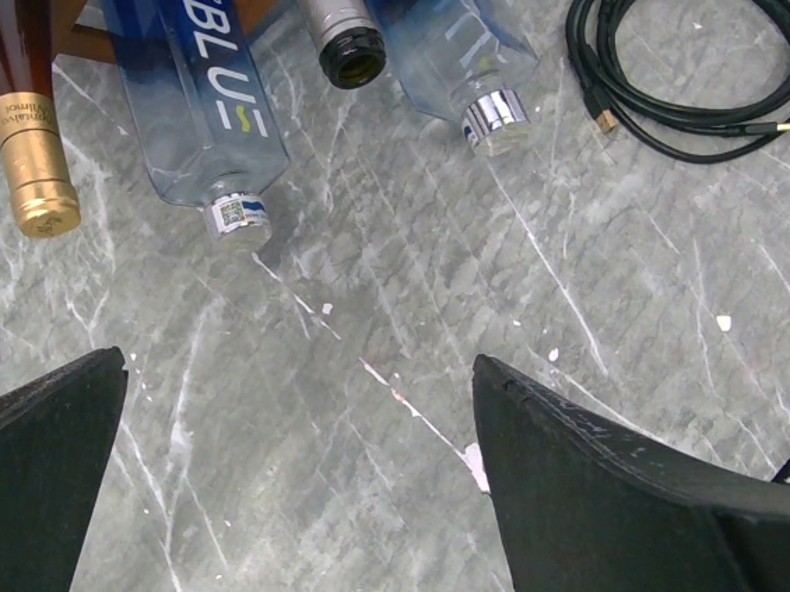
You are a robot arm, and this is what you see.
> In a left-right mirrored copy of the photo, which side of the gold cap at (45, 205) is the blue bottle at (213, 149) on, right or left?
left
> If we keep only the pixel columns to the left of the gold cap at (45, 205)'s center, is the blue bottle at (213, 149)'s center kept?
no
